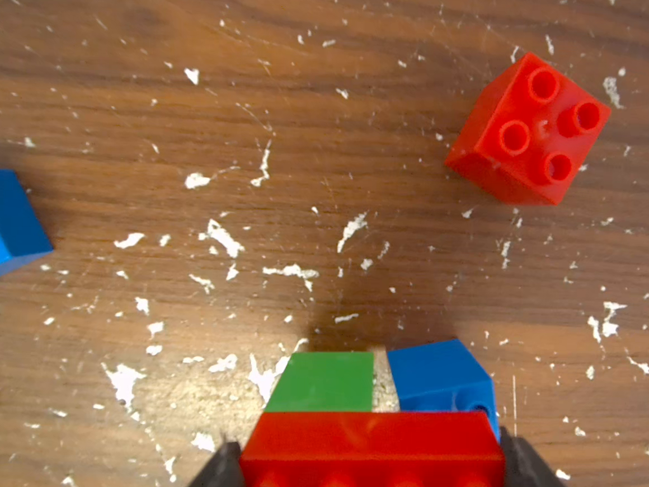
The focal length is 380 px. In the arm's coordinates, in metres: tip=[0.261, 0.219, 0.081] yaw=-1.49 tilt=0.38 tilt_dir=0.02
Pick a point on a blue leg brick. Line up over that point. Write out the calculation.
Blue leg brick: at (439, 377)
Where the gripper would land: (363, 466)
Error right in the image ≈ 0.027 m
Error up in the image ≈ 0.008 m
Image right, in the arm's axes = (cos(yaw), sin(yaw)) = (cos(-1.49), sin(-1.49)) = (0.081, -0.997)
Image up, in the arm's axes = (-sin(yaw), cos(yaw)) = (0.997, 0.081)
Move = error right × image right + error up × image up = 0.027 × (0.081, -0.997) + 0.008 × (0.997, 0.081) = (0.010, -0.026) m
Target = tip + move = (0.261, 0.219) + (0.010, -0.026) = (0.271, 0.193) m
Length of the move = √(0.010² + (-0.026)²) = 0.028 m
Already lined up (within 0.02 m)? 0.028 ≥ 0.02, so no
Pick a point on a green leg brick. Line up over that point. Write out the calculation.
Green leg brick: at (327, 382)
Where the gripper would land: (363, 466)
Error right in the image ≈ -0.011 m
Error up in the image ≈ 0.009 m
Image right, in the arm's axes = (cos(yaw), sin(yaw)) = (cos(-1.49), sin(-1.49)) = (0.081, -0.997)
Image up, in the arm's axes = (-sin(yaw), cos(yaw)) = (0.997, 0.081)
Move = error right × image right + error up × image up = -0.011 × (0.081, -0.997) + 0.009 × (0.997, 0.081) = (0.008, 0.012) m
Target = tip + move = (0.261, 0.219) + (0.008, 0.012) = (0.269, 0.231) m
Length of the move = √(0.008² + 0.012²) = 0.014 m
Already lined up (within 0.02 m)? 0.014 < 0.02, so yes
